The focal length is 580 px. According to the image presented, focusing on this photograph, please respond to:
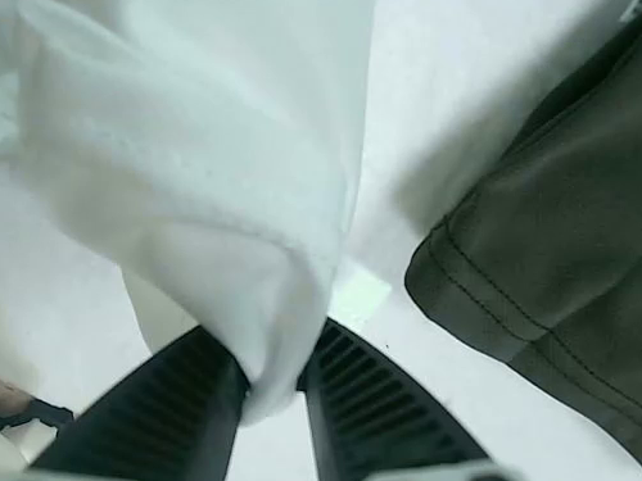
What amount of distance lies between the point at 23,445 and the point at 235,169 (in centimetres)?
15.8

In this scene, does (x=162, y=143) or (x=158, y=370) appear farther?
(x=162, y=143)

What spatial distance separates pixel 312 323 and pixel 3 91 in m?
0.104

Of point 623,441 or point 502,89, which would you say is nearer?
point 502,89

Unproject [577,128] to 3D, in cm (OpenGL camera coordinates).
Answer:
(6.0, 2.6, -13.6)

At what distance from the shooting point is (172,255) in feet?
0.426

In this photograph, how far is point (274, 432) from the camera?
21.9 cm

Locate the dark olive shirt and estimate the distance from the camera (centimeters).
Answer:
[579,219], 14.6 centimeters

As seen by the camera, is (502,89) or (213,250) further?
(502,89)

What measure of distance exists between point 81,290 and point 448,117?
0.131 m

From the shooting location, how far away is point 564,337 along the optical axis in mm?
160

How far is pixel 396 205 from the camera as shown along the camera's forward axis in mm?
169

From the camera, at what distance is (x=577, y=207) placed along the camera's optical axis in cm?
14.5

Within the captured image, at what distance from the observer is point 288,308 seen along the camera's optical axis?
0.127 metres

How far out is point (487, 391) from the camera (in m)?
0.199

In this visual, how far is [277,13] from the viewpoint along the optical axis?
0.433 feet

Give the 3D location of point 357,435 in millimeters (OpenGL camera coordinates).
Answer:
(6, -31, -93)

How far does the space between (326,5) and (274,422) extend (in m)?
0.149

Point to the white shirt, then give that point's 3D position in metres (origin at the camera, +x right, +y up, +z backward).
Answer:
(182, 117), at (-0.031, 0.027, -0.127)
